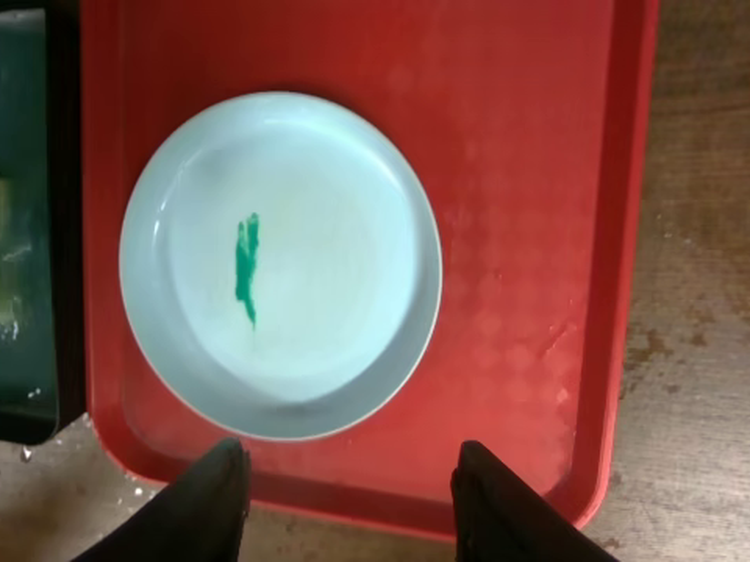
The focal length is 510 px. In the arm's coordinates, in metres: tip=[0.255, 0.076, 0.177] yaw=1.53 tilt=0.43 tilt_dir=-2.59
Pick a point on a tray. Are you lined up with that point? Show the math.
Tray: pixel (499, 85)
Where the gripper would land: (432, 322)
Gap right in the picture ≈ 0.030 m
Gap up in the picture ≈ 0.121 m
Picture right, in the arm's axes = (cos(yaw), sin(yaw)) = (cos(1.53), sin(1.53)) = (0.041, 0.999)
Picture up, in the arm's axes = (-sin(yaw), cos(yaw)) = (-0.999, 0.041)
Move = gap right * picture right + gap up * picture up = 0.030 * (0.041, 0.999) + 0.121 * (-0.999, 0.041) = (-0.120, 0.035) m
Goal = tip + move = (0.255, 0.076) + (-0.120, 0.035) = (0.135, 0.111) m
Length of the move = sqrt((-0.120)^2 + 0.035^2) = 0.125 m
Lined up (within 0.02 m)? 0.125 >= 0.02, so no
